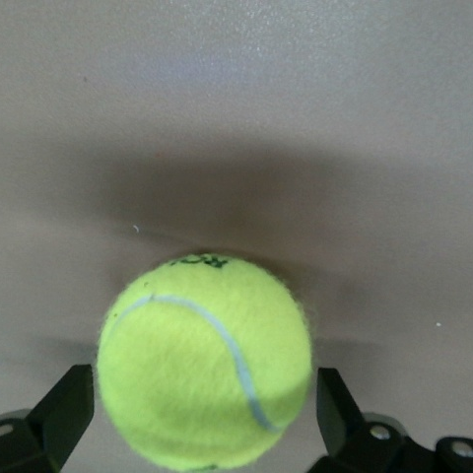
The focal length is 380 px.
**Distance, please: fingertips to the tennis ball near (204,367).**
6.4 centimetres.

